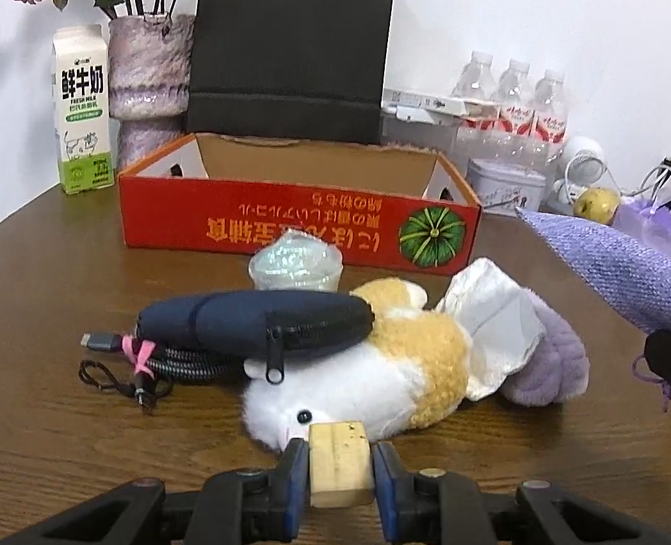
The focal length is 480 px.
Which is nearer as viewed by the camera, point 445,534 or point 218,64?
point 445,534

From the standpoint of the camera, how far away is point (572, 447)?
0.242 metres

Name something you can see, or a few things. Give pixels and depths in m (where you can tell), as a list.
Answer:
- small pale wooden block (339,462): 0.137 m
- coiled cable (178,362)
- iridescent cup (297,269): 0.308 m
- milk carton (84,112): 0.552 m
- navy zip pouch (255,323): 0.200 m
- tin (505,189): 0.629 m

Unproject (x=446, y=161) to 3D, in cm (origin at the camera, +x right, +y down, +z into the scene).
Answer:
(13.4, -13.8, 56.4)

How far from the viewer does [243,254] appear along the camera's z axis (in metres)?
0.431

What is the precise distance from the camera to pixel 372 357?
0.220 meters

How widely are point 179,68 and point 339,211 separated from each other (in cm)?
35.9

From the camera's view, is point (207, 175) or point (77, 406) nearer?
point (77, 406)

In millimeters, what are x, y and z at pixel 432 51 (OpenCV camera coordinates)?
(147, -346, 676)

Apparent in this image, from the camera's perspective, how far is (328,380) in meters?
0.210

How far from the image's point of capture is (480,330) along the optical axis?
0.876 feet

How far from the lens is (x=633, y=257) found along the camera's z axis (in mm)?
166

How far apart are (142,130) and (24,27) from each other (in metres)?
0.357

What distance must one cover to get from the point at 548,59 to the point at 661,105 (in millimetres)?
248

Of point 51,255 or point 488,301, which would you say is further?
point 51,255

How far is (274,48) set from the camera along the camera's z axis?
0.571 meters

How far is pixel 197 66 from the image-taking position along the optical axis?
22.71 inches

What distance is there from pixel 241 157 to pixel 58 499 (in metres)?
0.506
